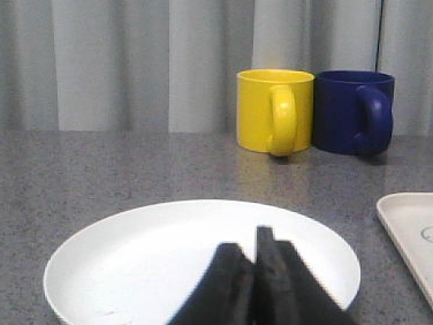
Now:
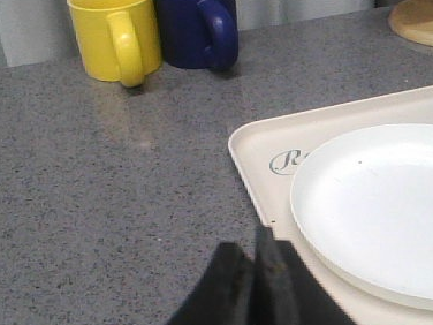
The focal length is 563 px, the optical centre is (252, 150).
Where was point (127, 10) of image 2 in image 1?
[290, 85]
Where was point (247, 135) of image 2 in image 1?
[396, 203]
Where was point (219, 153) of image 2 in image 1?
[364, 216]
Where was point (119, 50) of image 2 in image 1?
[277, 117]
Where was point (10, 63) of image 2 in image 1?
[172, 129]
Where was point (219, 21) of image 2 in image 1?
[377, 104]
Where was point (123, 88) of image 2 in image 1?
[271, 157]
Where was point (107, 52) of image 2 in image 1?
[263, 122]
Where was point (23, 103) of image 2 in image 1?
[177, 155]
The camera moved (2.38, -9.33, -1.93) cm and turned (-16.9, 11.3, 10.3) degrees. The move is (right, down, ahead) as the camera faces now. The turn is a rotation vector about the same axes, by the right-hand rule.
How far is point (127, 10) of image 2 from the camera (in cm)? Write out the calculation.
In image 1: (290, 85)
Lens distortion: small
Without the rotation = (290, 85) rotated by (16.9, -11.3, -10.3) degrees = (147, -92)
Shift in y = -92 - 10 = -102 px
Pixels from centre = -92 - 150 = -242 px
Depth = (focal length * move down - pixels from centre * move ahead) / shift = (563 * (-9.33) - (-242) * (-1.93)) / (-102) = (-5252.79 - 467.06) / (-102) = -5719.85 / (-102) = 56.1 cm
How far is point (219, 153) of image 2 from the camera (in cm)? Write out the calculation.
In image 1: (364, 216)
Lens distortion: small
Without the rotation = (364, 216) rotated by (16.9, -11.3, -10.3) degrees = (247, 38)
Shift in y = 38 - 153 = -115 px
Pixels from centre = 38 - 150 = -112 px
Depth = (focal length * move down - pixels from centre * move ahead) / shift = (563 * (-9.33) - (-112) * (-1.93)) / (-115) = (-5252.79 - 216.16) / (-115) = -5468.95 / (-115) = 47.6 cm
